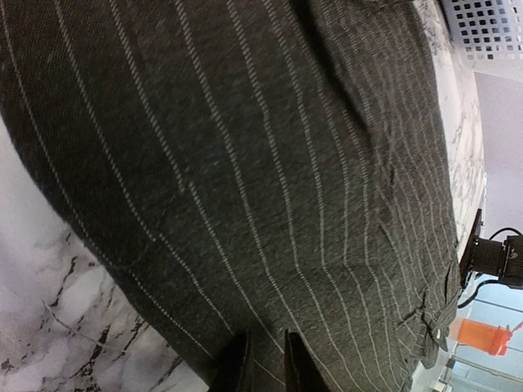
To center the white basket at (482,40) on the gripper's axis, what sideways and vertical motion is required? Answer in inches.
9.7 in to the right / 6.6 in up.
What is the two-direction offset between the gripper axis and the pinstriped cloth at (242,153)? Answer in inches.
0.3 in to the left / 2.6 in up.
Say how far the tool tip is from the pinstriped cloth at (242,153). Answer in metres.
0.069 m.
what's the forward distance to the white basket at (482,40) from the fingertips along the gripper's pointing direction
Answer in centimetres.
20.8 cm.
